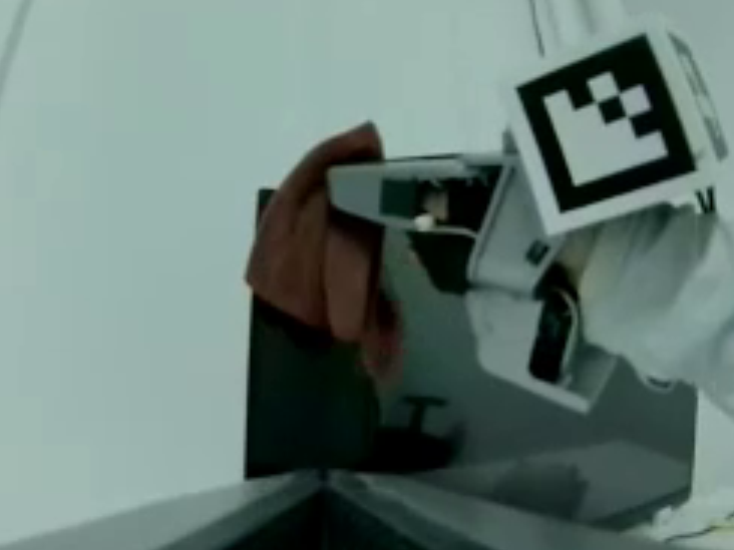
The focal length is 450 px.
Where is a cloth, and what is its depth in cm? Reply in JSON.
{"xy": [317, 250], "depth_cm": 27.8}
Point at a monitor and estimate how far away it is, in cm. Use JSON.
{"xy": [467, 419], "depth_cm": 41.1}
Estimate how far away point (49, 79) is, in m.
0.554
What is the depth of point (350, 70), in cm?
72.7
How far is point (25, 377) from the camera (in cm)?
48.2
